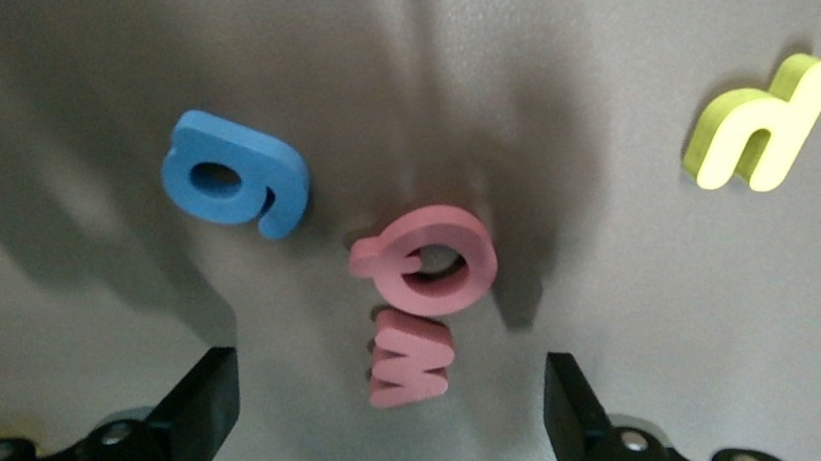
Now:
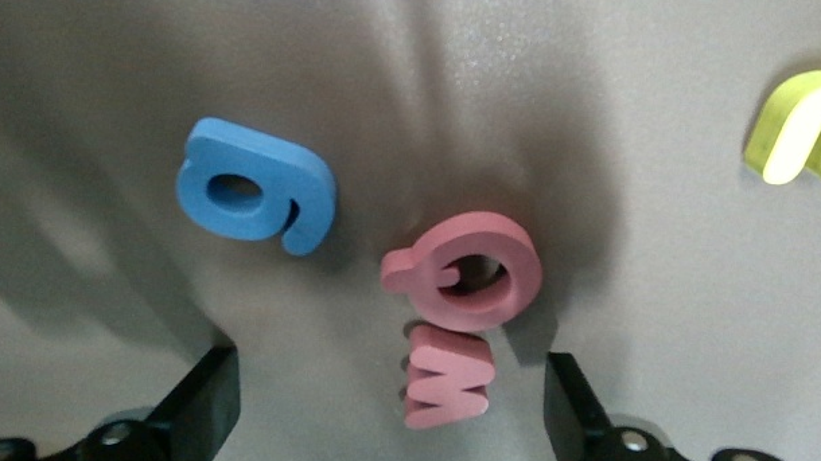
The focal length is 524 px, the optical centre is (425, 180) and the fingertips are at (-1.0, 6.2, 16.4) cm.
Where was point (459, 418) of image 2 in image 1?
[420, 398]
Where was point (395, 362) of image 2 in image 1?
[361, 343]
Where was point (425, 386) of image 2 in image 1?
[389, 366]
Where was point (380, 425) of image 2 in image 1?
[347, 403]
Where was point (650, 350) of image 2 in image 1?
[600, 340]
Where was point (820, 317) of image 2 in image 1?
[754, 313]
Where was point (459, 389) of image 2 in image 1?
[421, 370]
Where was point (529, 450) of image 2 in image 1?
[487, 433]
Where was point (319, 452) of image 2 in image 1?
[290, 429]
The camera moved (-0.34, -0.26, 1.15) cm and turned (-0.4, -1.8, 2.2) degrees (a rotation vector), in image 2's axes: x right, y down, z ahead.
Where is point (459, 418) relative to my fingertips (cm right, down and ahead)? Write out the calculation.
Match in image 1: (420, 398)
Lens distortion: small
Corrected for the turn = (420, 398) rotated by (0.4, 1.8, -2.2) degrees = (445, 394)
Disparity in y = 394 - 418 = -24 px
Pixels from centre = 394 - 180 = 214 px
Depth = (focal length × move down - pixels from centre × move ahead) / disparity = (524 × (-0.26) - 214 × 1.15) / (-24) = (-136.24 - 246.1) / (-24) = -382.34 / (-24) = 15.9 cm
Right of the camera = (x - centre x) × depth / focal length = (459 - 425) × 15.9 / 524 = 1.0 cm
Down from the camera = (y - centre y) × depth / focal length = (418 - 180) × 15.9 / 524 = 7.2 cm
Offset = (right, down, depth) - fingertips = (1.0, 7.2, 15.9) - (-1.0, 6.2, 16.4) = (2.0, 1.0, -0.5) cm
If I closed now, would that point be between the fingertips? maybe
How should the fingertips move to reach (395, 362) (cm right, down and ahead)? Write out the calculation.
Match in image 1: (361, 343)
Lens distortion: small
Corrected for the turn = (361, 343) rotated by (0.4, 1.8, -2.2) degrees = (384, 340)
Disparity in y = 340 - 362 = -22 px
Pixels from centre = 340 - 180 = 160 px
Depth = (focal length × move down - pixels from centre × move ahead) / disparity = (524 × (-0.26) - 160 × 1.15) / (-22) = (-136.24 - 184) / (-22) = -320.24 / (-22) = 14.6 cm
Right of the camera = (x - centre x) × depth / focal length = (395 - 425) × 14.6 / 524 = -0.8 cm
Down from the camera = (y - centre y) × depth / focal length = (362 - 180) × 14.6 / 524 = 5.1 cm
Offset = (right, down, depth) - fingertips = (-0.8, 5.1, 14.6) - (-1.0, 6.2, 16.4) = (0.2, -1.1, -1.8) cm
If I closed now, would that point be between the fingertips? maybe
